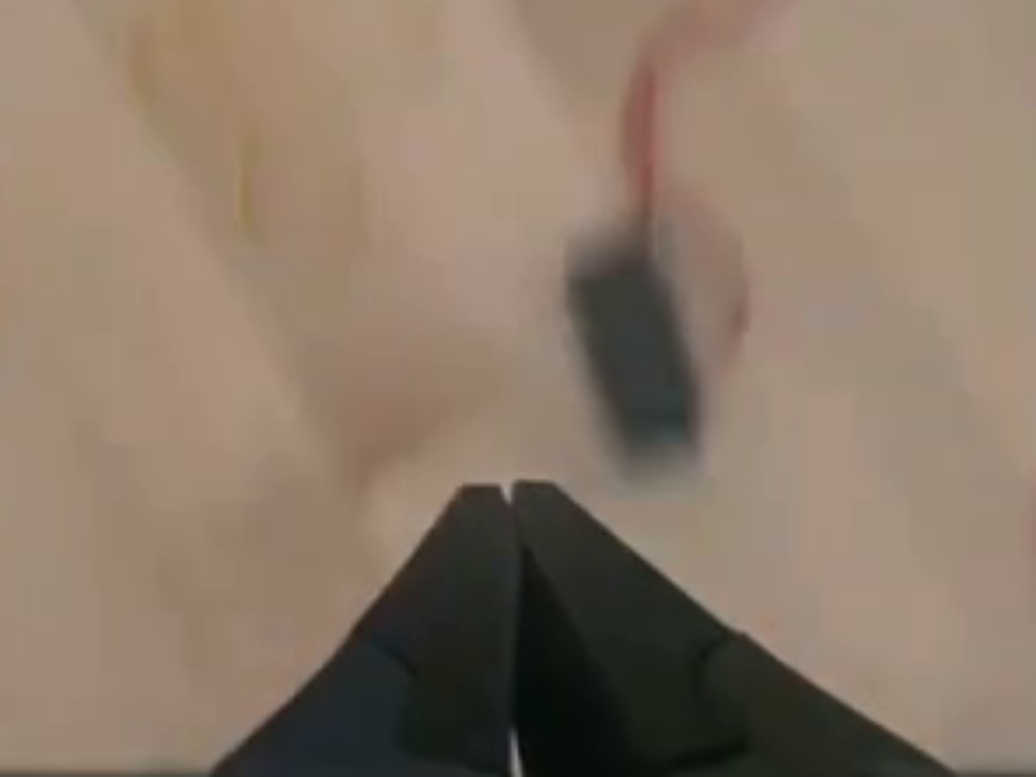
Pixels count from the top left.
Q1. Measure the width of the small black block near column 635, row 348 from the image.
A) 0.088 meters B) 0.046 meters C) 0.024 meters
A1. C

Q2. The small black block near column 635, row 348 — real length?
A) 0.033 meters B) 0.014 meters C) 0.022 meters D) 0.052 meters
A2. D

